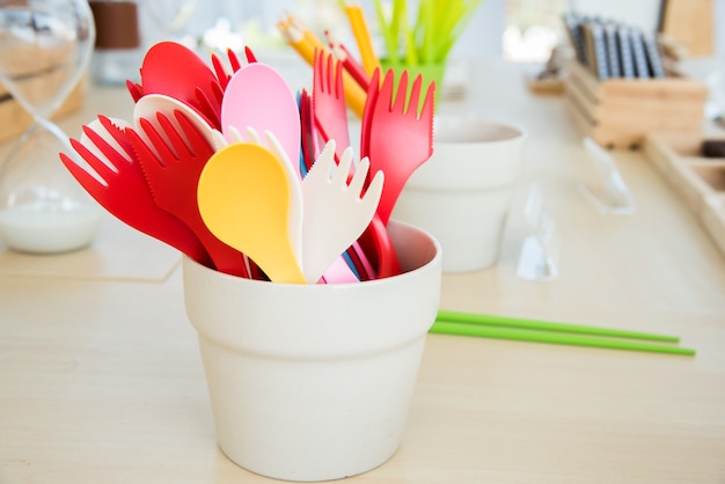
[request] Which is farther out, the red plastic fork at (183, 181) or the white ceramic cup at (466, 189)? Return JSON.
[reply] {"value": "white ceramic cup"}
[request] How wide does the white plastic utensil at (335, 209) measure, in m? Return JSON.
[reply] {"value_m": 0.033}
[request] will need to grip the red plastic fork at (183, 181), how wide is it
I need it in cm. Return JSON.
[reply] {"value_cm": 3.5}
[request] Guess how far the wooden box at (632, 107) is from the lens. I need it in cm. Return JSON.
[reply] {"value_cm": 151.6}
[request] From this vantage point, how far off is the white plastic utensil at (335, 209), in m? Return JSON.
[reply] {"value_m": 0.652}
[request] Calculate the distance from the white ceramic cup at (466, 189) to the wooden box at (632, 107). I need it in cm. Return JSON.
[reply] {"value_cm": 58.9}
